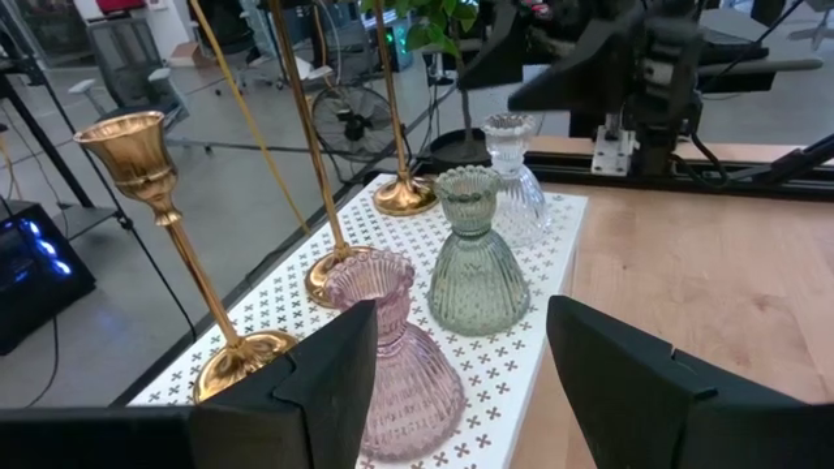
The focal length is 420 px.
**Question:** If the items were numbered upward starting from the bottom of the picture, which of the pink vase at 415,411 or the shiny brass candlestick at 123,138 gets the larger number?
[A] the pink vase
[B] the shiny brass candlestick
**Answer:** [B] the shiny brass candlestick

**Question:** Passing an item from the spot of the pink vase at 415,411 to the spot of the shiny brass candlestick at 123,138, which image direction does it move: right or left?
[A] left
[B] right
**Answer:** [A] left

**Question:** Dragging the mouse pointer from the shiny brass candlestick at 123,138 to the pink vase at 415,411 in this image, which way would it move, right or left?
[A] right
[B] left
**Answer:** [A] right

